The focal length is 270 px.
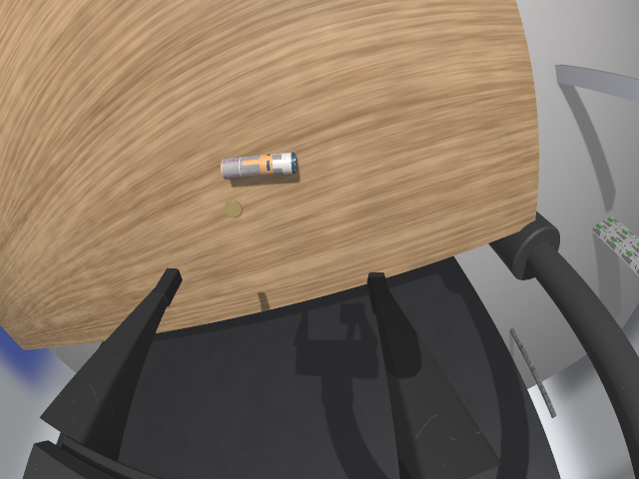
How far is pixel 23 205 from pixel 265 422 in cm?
65.2

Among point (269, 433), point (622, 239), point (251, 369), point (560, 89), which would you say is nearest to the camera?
point (269, 433)

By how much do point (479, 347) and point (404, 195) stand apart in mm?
452

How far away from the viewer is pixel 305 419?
1.636 ft

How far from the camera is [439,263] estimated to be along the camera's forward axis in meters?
0.732

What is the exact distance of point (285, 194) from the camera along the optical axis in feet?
0.817

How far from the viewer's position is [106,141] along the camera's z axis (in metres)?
0.206

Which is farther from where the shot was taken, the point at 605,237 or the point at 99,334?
the point at 605,237

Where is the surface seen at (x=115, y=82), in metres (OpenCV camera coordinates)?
(-0.197, -0.152, 0.174)

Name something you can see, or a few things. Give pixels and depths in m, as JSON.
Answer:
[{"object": "coin", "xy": [233, 208], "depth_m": 0.253}, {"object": "battery", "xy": [259, 166], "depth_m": 0.215}]

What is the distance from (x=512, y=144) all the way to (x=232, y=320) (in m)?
0.893

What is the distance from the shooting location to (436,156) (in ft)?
0.750

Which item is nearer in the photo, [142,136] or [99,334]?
[142,136]

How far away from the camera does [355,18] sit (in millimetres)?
163

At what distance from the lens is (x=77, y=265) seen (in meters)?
0.297

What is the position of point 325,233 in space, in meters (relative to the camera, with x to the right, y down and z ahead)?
(0.007, -0.007, 0.273)

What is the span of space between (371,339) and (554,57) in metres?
1.523

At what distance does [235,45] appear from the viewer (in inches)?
6.78
